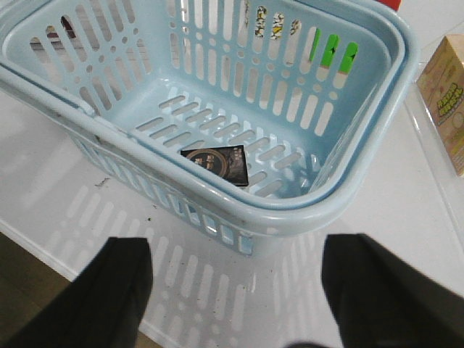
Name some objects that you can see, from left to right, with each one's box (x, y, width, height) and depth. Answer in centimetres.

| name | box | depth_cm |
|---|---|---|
| light blue plastic basket | [0, 0, 418, 254] | 38.5 |
| green object | [320, 34, 19, 33] | 35.4 |
| green object | [339, 42, 19, 32] | 36.6 |
| clear plastic container | [405, 22, 59, 225] | 42.8 |
| brown cardboard box | [418, 35, 46, 141] | 45.4 |

